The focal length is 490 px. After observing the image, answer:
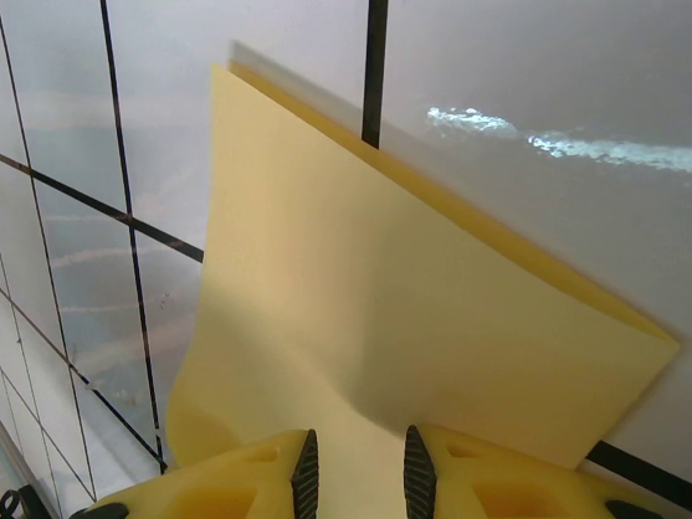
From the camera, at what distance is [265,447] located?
0.08m

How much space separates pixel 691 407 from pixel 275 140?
8.0 centimetres

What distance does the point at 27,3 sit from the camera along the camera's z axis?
177 millimetres

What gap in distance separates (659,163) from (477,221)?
24mm

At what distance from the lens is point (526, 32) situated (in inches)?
2.44

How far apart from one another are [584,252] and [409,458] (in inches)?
1.92

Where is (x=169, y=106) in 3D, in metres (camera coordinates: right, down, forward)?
(-0.045, -0.039, 0.126)

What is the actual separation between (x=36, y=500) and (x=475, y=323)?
1.733 feet

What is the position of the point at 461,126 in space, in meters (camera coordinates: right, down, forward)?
(0.017, -0.019, 0.071)

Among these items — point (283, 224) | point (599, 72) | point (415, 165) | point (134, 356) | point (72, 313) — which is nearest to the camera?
point (599, 72)

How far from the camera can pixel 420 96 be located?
0.07 meters

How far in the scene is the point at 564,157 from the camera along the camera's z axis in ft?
0.20

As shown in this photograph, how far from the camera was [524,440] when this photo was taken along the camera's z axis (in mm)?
75

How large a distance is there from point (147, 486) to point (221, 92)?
0.08 m

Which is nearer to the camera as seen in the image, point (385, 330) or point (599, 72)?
point (599, 72)

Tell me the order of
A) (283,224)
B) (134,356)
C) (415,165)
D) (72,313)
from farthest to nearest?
1. (72,313)
2. (134,356)
3. (283,224)
4. (415,165)

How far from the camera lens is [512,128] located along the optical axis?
0.07m

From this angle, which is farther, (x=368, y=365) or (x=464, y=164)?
(x=368, y=365)

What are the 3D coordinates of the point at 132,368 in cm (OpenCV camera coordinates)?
(-8.4, 4.3, 19.3)

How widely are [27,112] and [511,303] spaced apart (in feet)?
0.71

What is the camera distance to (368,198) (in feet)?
0.28

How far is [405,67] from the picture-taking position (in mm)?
75

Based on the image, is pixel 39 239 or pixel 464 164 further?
pixel 39 239
